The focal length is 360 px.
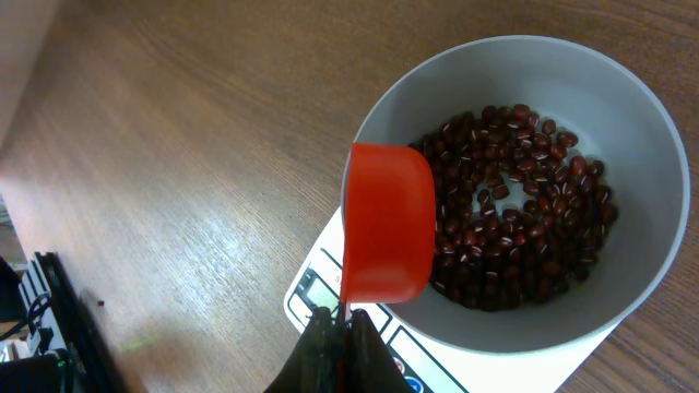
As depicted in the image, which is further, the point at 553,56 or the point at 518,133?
the point at 518,133

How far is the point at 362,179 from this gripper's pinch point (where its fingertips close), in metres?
0.04

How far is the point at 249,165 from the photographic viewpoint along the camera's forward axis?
32.1 cm

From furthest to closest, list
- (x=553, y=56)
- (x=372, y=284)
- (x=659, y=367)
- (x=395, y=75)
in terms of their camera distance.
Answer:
(x=395, y=75)
(x=659, y=367)
(x=553, y=56)
(x=372, y=284)

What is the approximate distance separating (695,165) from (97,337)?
0.55 m

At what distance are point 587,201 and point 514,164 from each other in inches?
1.28

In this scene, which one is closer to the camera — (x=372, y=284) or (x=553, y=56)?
(x=372, y=284)

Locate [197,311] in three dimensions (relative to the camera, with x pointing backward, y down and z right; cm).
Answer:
(-32.8, 10.7, -13.9)

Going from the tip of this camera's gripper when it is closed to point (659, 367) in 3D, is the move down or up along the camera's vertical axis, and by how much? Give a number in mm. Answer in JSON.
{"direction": "down", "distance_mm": 44}

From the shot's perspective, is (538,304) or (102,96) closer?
(538,304)

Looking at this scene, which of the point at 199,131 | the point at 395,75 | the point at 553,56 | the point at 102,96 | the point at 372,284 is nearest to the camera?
the point at 372,284

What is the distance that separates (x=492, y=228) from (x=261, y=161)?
0.696 feet

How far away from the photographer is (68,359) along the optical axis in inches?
15.04

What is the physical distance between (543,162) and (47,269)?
59.2cm

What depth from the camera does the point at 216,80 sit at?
36.5 centimetres

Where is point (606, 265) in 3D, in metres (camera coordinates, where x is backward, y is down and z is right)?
(-0.136, 0.027, 0.100)

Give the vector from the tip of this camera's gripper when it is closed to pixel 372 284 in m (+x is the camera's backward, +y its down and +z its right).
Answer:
(-0.013, -0.008, 0.008)

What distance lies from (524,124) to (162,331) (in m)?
0.36

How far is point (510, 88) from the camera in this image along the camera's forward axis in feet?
0.52

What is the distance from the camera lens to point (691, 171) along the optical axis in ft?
0.55

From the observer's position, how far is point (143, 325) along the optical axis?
14.44 inches

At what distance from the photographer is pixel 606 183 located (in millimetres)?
145

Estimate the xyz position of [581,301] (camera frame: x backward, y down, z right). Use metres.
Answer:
(-0.132, 0.040, 0.089)

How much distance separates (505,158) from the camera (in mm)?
165

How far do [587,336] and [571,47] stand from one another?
96 millimetres

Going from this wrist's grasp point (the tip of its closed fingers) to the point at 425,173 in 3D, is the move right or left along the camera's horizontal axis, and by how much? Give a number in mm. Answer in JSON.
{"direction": "right", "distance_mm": 26}

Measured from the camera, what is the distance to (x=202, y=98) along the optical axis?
0.37m
